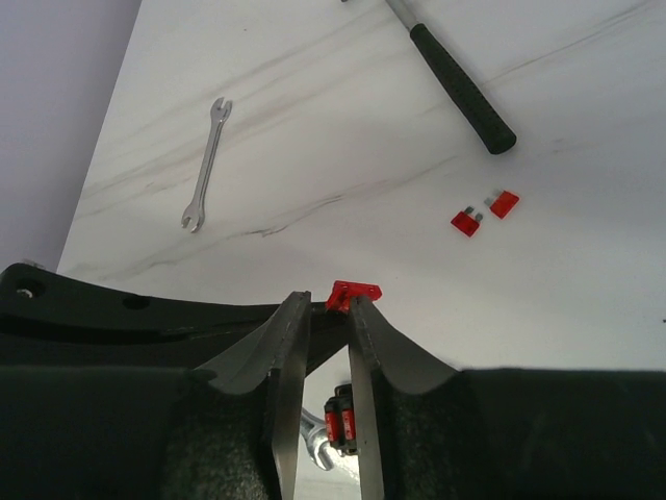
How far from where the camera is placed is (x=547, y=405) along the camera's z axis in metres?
0.032

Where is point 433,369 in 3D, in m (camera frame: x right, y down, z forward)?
(0.019, 0.022, 0.078)

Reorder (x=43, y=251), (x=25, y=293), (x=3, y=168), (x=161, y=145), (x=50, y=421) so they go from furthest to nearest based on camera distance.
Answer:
(x=43, y=251), (x=3, y=168), (x=161, y=145), (x=25, y=293), (x=50, y=421)

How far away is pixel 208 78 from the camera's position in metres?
0.494

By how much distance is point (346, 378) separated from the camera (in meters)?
0.333

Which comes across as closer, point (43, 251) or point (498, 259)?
point (498, 259)

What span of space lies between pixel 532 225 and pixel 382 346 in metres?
0.230

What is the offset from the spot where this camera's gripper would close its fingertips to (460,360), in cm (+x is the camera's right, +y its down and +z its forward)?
(9.4, 5.9, 14.1)

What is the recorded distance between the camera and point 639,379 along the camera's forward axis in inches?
1.33

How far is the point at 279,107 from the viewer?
1.388 feet

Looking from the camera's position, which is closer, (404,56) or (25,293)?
(25,293)

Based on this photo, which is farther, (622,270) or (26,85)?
(26,85)

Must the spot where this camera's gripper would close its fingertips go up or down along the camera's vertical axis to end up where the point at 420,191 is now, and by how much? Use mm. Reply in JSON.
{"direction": "up", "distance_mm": 67}

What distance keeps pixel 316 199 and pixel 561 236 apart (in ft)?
0.668

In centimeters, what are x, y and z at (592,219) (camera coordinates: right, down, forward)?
(16.7, -2.2, 26.3)

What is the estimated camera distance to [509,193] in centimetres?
29.1

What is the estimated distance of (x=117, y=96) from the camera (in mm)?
605

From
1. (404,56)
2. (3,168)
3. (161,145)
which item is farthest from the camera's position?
(3,168)

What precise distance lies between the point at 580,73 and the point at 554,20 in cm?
4.9

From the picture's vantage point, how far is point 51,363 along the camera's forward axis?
0.123 m

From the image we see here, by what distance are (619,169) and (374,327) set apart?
0.243 m

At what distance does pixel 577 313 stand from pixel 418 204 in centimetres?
13.5

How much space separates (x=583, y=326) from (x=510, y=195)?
3.90 inches

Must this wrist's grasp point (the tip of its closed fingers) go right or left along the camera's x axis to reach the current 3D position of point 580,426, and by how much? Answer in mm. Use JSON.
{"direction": "right", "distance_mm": 24}

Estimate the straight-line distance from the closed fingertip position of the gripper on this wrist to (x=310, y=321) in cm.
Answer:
0.9

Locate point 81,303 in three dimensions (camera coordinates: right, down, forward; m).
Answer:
(-0.088, 0.018, 0.140)

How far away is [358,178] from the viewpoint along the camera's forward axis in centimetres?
35.9
